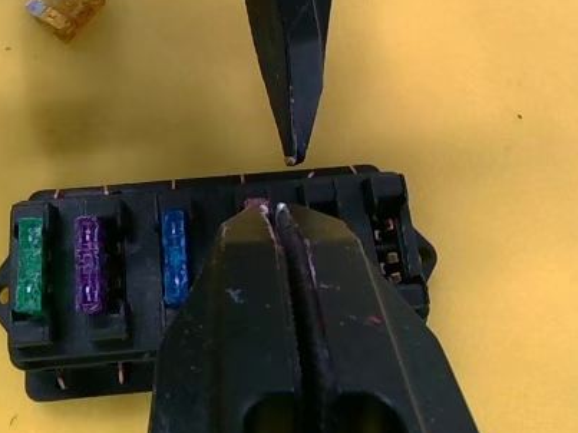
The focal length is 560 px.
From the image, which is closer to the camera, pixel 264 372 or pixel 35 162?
pixel 264 372

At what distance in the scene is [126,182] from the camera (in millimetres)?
150

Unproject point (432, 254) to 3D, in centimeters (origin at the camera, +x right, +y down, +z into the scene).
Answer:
(3.6, 0.9, 14.6)

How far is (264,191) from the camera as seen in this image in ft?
0.436

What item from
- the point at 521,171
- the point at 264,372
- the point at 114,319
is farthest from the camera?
the point at 521,171

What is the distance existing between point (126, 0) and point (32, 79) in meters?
0.038

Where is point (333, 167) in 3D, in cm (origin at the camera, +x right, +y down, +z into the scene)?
(1.2, -1.4, 15.3)

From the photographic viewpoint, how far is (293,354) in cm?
6.3

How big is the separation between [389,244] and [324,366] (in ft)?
0.252

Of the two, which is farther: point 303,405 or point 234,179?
point 234,179

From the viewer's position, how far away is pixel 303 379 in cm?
6.7

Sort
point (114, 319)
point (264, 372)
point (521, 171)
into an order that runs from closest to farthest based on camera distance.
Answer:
point (264, 372)
point (114, 319)
point (521, 171)

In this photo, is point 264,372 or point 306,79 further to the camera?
point 306,79

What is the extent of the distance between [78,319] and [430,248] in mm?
88

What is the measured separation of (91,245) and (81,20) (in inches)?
3.10

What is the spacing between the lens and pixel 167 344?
6.5 cm

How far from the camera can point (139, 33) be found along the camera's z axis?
16.1 cm

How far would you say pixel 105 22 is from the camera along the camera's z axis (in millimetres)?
160

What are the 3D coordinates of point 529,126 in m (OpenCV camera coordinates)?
(0.071, -0.027, 0.169)

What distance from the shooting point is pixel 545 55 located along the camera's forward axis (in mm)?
177

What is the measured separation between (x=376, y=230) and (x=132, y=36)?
9.2 cm

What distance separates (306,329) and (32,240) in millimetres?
78

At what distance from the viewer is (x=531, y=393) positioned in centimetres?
14.7
